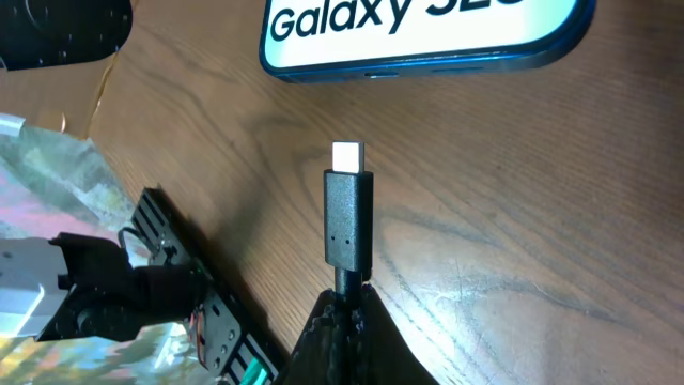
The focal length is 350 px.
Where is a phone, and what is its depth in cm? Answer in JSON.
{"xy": [333, 41], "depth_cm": 8.0}
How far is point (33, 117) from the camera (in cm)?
69.0
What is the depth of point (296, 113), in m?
0.382
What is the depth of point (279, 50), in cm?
8.9
